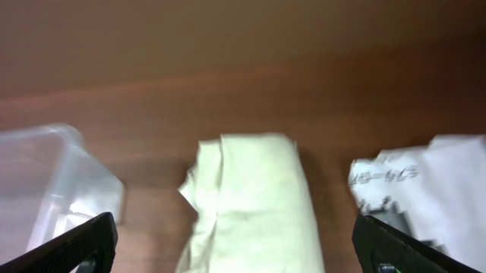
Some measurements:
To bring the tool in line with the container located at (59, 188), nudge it left.
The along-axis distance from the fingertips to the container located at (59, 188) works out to 12.7cm.
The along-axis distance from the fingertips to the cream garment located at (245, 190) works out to 16.4cm.
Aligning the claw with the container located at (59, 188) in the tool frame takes 18.3cm left and 7.9cm down.
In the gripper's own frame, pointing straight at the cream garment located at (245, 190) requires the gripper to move down.
